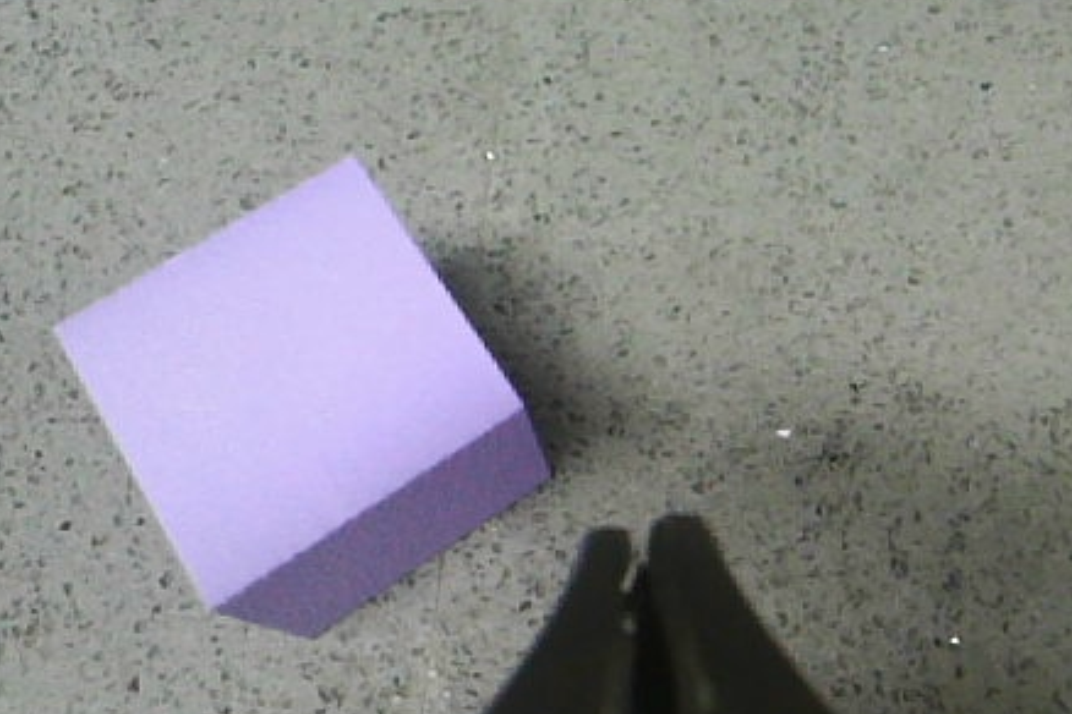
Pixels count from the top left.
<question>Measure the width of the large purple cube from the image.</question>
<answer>about 2.4 inches</answer>
